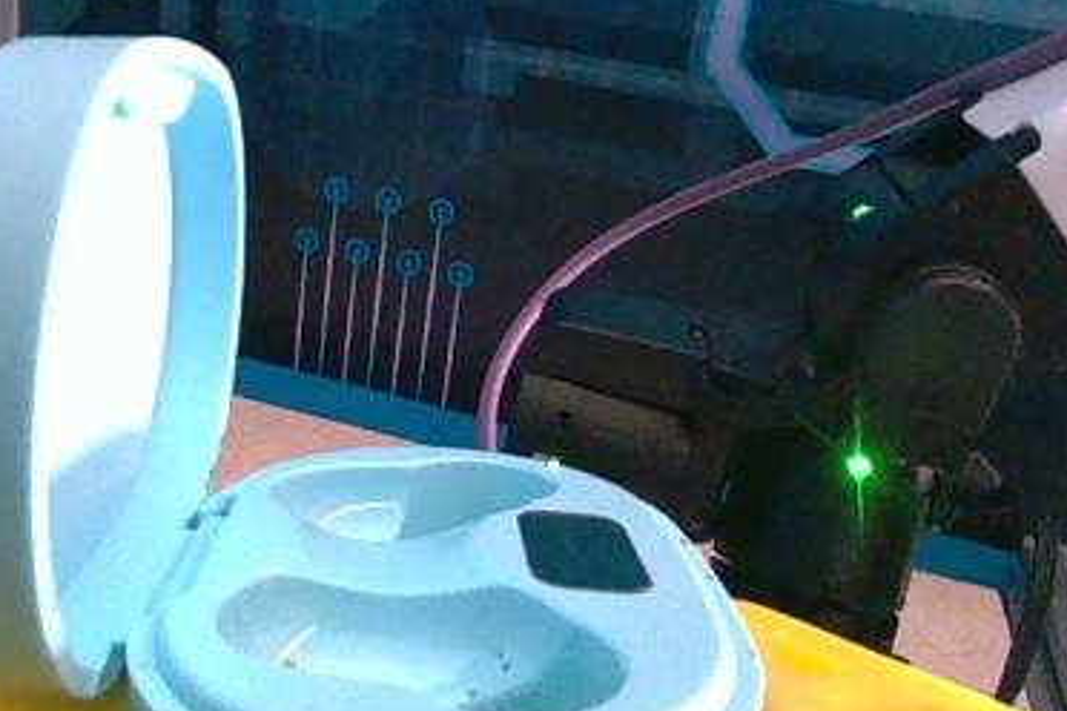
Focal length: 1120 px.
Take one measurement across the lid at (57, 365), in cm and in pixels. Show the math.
True size: about 3.6 cm
Opposite edges: (25, 684), (90, 39)
Apparent size = sqrt((90 - 25)^2 + (684 - 39)^2) = 648 px
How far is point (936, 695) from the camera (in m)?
0.07
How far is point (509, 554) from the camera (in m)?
0.08
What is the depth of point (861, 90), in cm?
61.7
